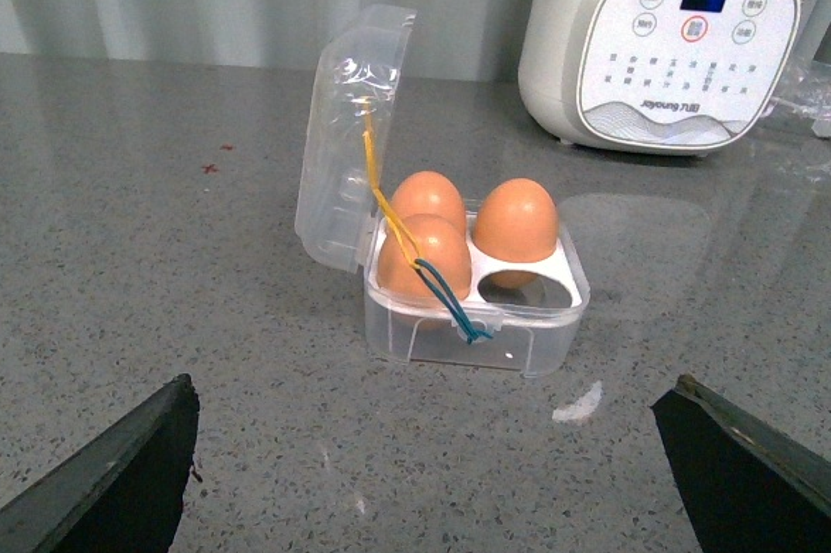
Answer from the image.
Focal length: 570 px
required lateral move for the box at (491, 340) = right
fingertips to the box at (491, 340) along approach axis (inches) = 4.6
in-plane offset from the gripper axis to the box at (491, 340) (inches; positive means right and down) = [1.6, 2.9]
